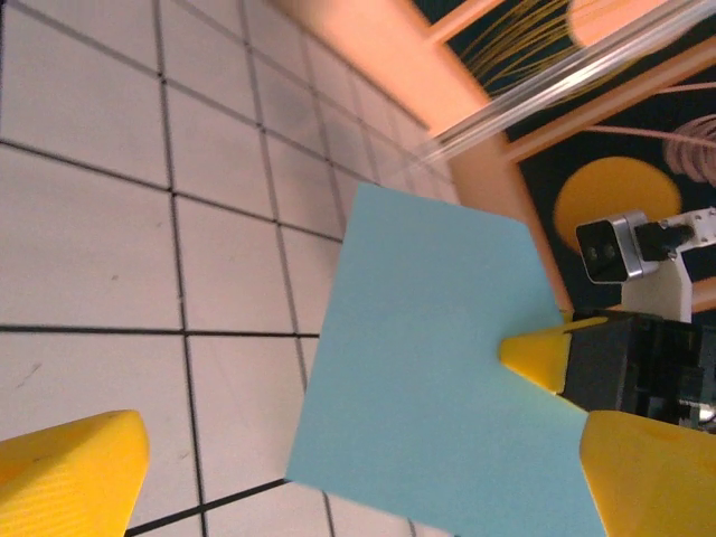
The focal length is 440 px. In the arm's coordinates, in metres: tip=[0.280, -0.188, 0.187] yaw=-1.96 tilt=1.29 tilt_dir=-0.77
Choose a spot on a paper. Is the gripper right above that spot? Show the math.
Paper: pixel (418, 430)
Where the gripper would land: (23, 510)
Error right in the image: about 0.144 m
Error up in the image: about 0.048 m
Image right, in the arm's axes = (cos(yaw), sin(yaw)) = (cos(-1.96), sin(-1.96)) = (-0.379, -0.925)
Image up, in the arm's axes = (-sin(yaw), cos(yaw)) = (0.925, -0.379)
Move = error right * image right + error up * image up = 0.144 * (-0.379, -0.925) + 0.048 * (0.925, -0.379) = (-0.010, -0.151) m
Goal = tip + move = (0.280, -0.188) + (-0.010, -0.151) = (0.270, -0.339) m
Length of the move = sqrt((-0.010)^2 + (-0.151)^2) = 0.151 m
Lined up (within 0.02 m)? 0.151 >= 0.02, so no
